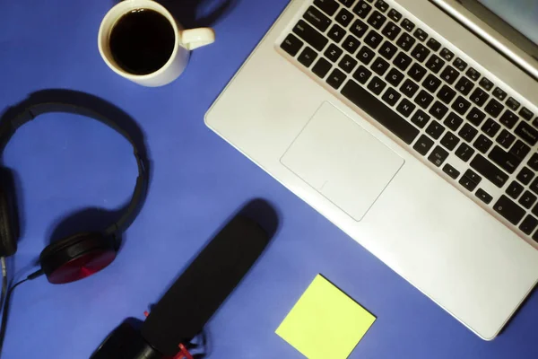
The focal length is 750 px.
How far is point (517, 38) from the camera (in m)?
0.75
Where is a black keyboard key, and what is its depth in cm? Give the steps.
Location: (380, 112)
Endpoints: (344, 85), (414, 138)
Apparent size = √((414 − 344)² + (138 − 85)²) = 88 px
Real size ≈ 8.9 cm
Distance = focal length × real size ÷ apparent size = 750 × 8.9 ÷ 88 = 75.9 cm
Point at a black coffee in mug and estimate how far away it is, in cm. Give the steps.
Location: (142, 41)
Endpoints: (119, 66), (165, 17)
Apparent size = √((165 − 119)² + (66 − 17)²) = 67 px
Real size ≈ 6.8 cm
Distance = focal length × real size ÷ apparent size = 750 × 6.8 ÷ 67 = 76.1 cm
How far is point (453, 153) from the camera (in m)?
0.76
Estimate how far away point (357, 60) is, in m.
0.76
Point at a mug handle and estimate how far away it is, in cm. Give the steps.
Location: (197, 38)
Endpoints: (181, 40), (214, 34)
Apparent size = √((214 − 181)² + (40 − 34)²) = 34 px
Real size ≈ 3.3 cm
Distance = focal length × real size ÷ apparent size = 750 × 3.3 ÷ 34 = 72.8 cm
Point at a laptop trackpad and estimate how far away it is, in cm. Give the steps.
Location: (342, 161)
Endpoints: (302, 130), (382, 191)
Apparent size = √((382 − 302)² + (191 − 130)²) = 101 px
Real size ≈ 10.3 cm
Distance = focal length × real size ÷ apparent size = 750 × 10.3 ÷ 101 = 76.5 cm
